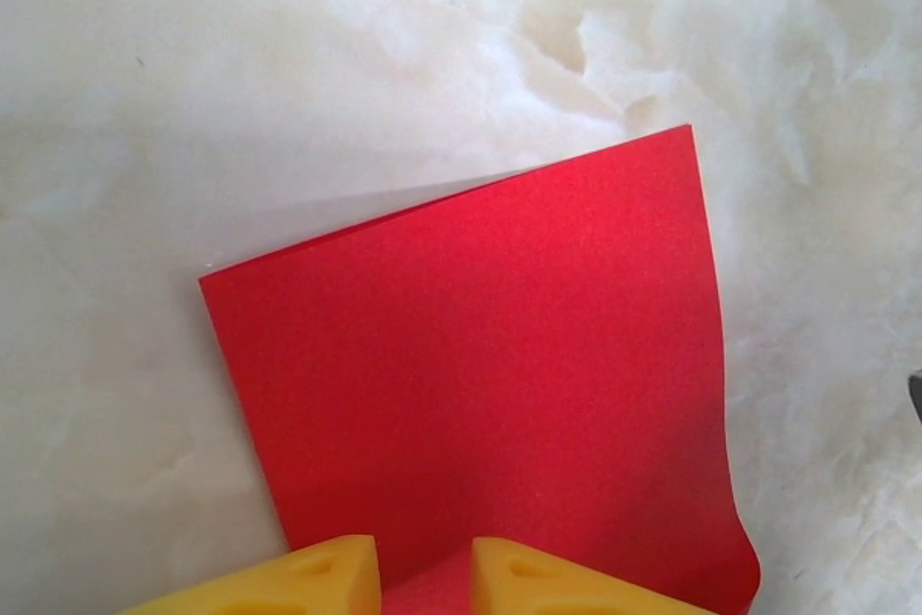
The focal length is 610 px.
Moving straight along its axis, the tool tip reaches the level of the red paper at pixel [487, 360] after 1.9 cm.
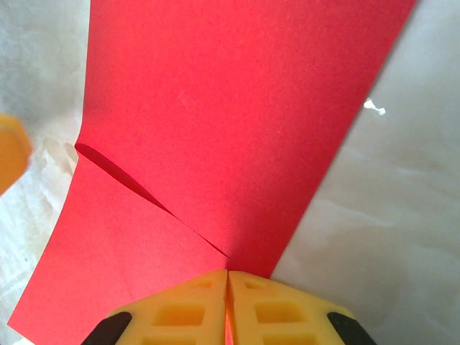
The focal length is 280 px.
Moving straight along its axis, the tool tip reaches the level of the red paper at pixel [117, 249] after 2.8 cm.
